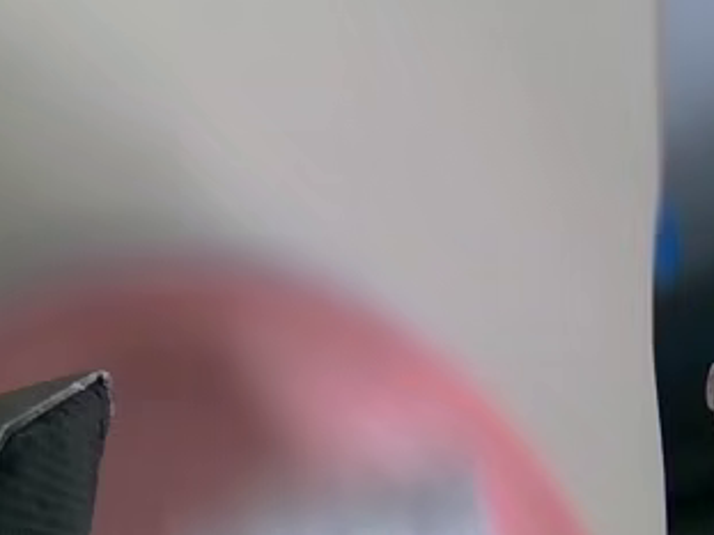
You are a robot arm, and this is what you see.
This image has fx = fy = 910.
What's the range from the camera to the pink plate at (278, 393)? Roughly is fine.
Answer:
About 18 centimetres from the camera.
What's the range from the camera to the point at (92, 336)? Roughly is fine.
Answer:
About 16 centimetres from the camera.
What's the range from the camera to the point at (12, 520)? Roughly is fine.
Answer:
About 7 centimetres from the camera.
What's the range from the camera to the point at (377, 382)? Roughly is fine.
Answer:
About 20 centimetres from the camera.
